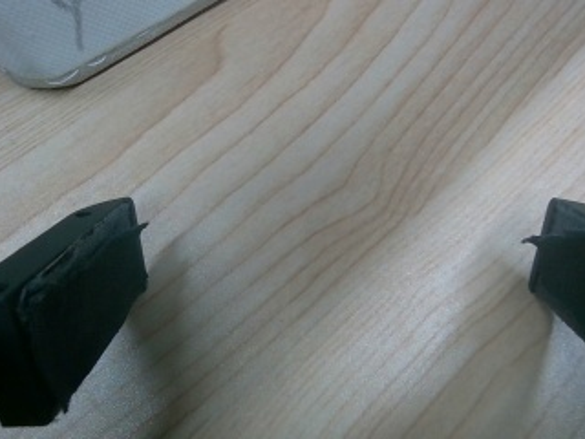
Q1. distance from camera to the spot at (57, 35) (centimeters)? Number only.
A1. 11.7

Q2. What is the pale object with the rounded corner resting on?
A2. A wood-grain surface

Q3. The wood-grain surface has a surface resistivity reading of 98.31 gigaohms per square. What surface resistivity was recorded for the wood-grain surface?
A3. The recorded surface resistivity is 98.31 gigaohms per square.

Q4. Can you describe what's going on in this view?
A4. A gripper's two black, slightly frayed fingers are spread open above a light wood-grain surface. Nothing is held between them, and part of a pale, textured object with a rounded corner shows at the top left.

Q5. What is the distance between the camera and the surface at (141, 99) (centimeters)? Number only.
A5. 12.0

Q6. What is the direct line distance between the surface at (434, 317) and the surface at (141, 99) (centimeters)? Number only.
A6. 10.3

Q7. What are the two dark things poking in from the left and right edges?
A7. Gripper fingers

Q8. Give me the direct distance from the spot at (57, 35) to the surface at (507, 198). Give it in centimeters. Number only.
A8. 13.6

